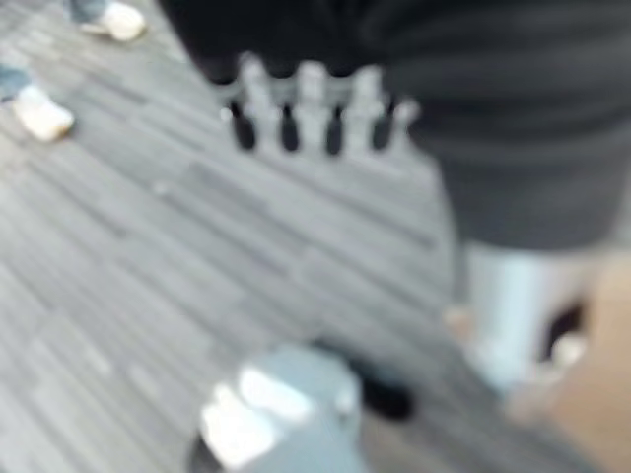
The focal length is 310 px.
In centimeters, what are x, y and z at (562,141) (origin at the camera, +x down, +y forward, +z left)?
(-3.8, 10.3, -8.0)

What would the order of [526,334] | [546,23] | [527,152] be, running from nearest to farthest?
[546,23]
[527,152]
[526,334]

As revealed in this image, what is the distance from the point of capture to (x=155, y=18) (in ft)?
2.93

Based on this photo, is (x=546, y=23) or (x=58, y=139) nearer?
(x=546, y=23)

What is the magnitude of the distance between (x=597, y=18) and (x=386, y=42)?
0.186 ft

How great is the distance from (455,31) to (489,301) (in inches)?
5.16

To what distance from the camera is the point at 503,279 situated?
15.5 centimetres

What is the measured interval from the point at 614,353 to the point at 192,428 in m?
0.58

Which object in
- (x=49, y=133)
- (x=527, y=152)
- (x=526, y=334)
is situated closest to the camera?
(x=527, y=152)

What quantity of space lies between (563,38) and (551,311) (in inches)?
5.17

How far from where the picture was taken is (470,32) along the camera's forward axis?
0.09m

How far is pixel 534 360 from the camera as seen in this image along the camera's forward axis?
0.18 m

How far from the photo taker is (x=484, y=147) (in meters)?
0.11

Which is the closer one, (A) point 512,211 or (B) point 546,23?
(B) point 546,23

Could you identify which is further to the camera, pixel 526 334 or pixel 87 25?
pixel 87 25

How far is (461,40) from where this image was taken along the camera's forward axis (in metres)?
0.09

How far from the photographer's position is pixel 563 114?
96mm

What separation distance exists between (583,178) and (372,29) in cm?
9.2

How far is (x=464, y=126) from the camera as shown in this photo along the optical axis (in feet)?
0.37

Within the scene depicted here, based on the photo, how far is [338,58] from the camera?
0.09m

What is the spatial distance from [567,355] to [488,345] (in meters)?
0.05

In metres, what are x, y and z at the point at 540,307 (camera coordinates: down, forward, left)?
(0.027, 0.160, -0.113)

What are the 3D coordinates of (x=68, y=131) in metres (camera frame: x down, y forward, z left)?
(-0.321, 0.797, 0.656)
